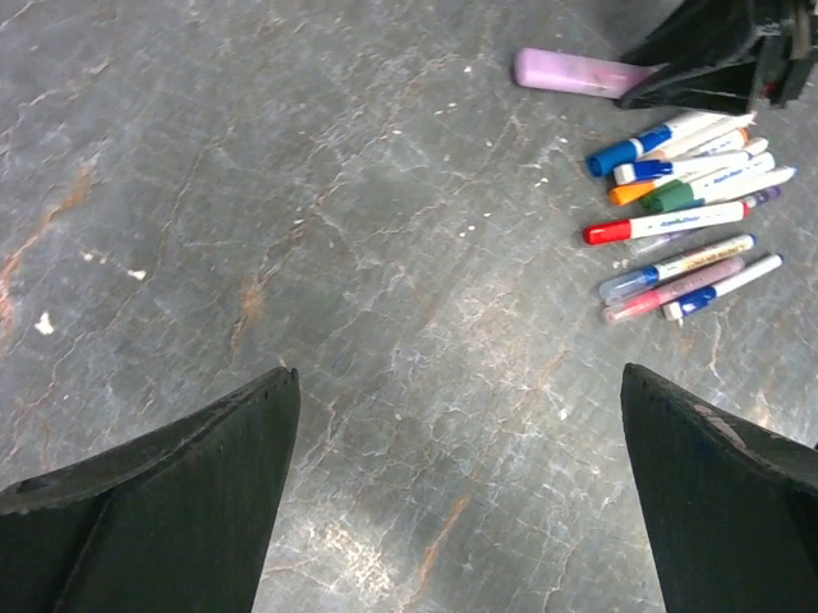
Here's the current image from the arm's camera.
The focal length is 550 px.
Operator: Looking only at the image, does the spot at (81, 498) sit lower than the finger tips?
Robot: yes
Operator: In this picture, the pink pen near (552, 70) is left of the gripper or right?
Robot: right
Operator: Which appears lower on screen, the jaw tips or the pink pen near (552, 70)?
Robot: the jaw tips
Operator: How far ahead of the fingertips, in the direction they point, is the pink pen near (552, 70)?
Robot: 0.251 meters
